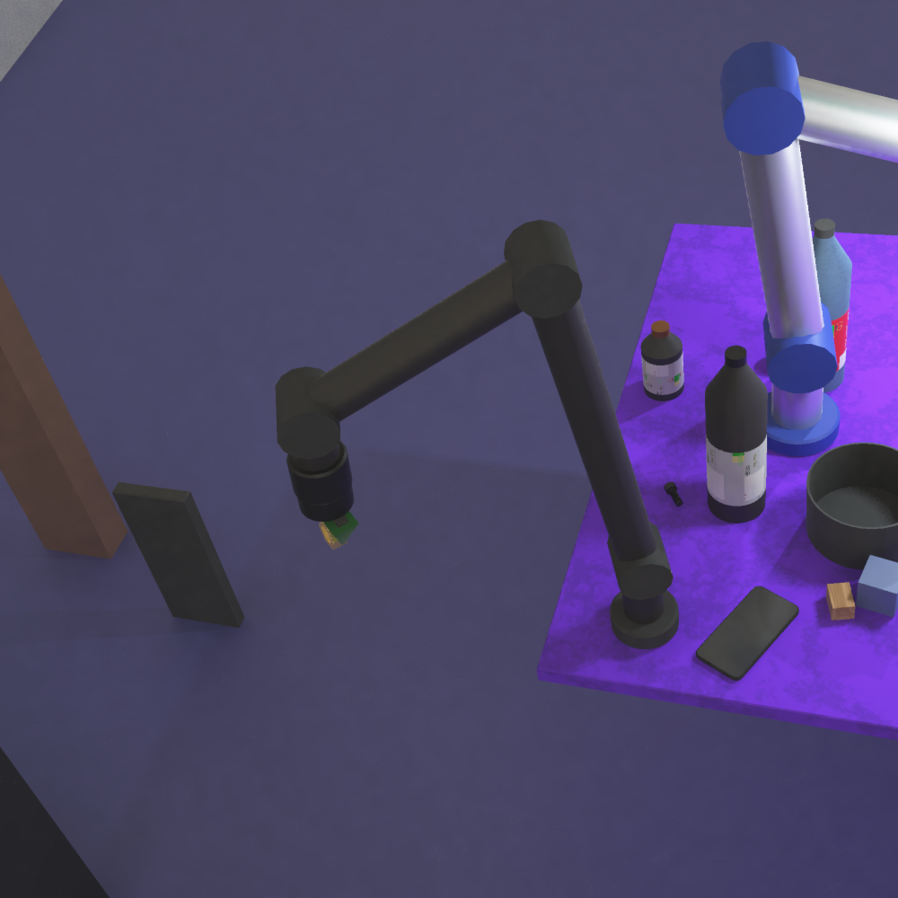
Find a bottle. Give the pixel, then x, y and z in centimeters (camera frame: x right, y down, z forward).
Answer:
(736, 440), at (41.2, -1.2, 192.3)

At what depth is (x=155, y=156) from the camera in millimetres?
4820

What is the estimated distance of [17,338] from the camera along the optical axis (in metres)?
2.998

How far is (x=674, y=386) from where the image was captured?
2240mm

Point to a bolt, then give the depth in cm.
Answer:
(673, 493), 209.3 cm

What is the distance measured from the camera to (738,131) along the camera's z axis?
5.661ft

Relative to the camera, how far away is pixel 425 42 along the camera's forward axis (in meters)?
5.095

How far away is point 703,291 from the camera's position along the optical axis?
2.440m

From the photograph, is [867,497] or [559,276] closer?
[559,276]

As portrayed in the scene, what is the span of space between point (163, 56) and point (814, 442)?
156.73 inches

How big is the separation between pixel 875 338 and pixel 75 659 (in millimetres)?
2019

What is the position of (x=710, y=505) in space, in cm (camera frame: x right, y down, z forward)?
(40.2, 8.6, 206.4)

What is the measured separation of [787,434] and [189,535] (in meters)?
1.445

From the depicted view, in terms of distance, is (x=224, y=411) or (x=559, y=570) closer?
(x=559, y=570)

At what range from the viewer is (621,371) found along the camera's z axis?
366.2cm

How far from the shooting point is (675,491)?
82.58 inches

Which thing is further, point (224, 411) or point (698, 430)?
point (224, 411)

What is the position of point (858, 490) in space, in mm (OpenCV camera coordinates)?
(627, 64, 2053)

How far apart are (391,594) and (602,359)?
94.1cm
